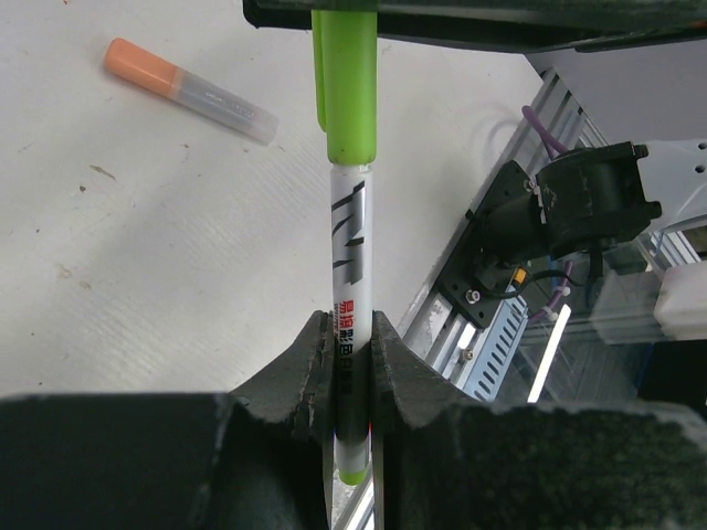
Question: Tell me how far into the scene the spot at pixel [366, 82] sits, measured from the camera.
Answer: Estimated at 9.1 cm.

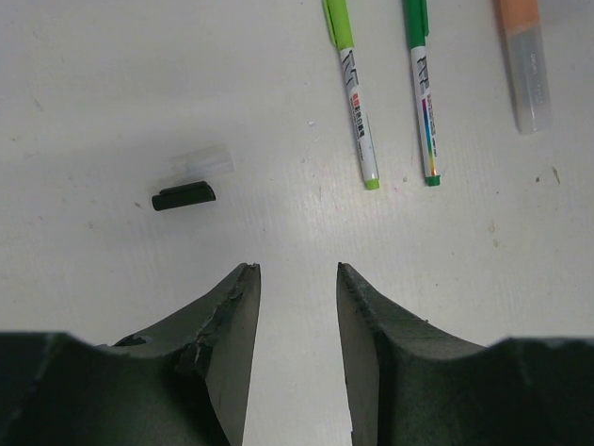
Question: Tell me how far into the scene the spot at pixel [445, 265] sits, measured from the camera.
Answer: Estimated at 28.7 cm.

